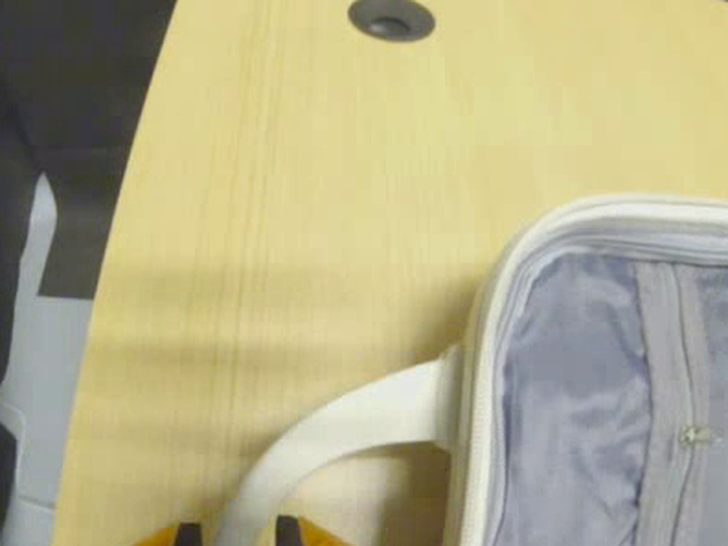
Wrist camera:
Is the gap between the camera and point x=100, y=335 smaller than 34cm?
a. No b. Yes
b
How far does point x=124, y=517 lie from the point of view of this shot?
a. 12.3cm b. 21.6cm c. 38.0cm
b
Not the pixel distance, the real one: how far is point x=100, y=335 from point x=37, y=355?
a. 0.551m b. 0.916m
b
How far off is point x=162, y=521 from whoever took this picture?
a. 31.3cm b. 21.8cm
b
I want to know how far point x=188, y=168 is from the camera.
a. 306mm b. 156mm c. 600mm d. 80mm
a
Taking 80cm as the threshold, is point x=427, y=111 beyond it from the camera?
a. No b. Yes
a
